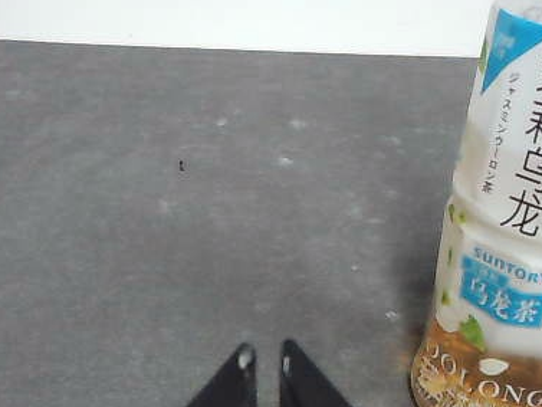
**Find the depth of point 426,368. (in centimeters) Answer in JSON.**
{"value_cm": 27.0}

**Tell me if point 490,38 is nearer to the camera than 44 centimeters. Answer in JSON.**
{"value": true}

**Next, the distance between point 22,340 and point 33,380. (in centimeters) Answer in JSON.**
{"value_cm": 2.8}

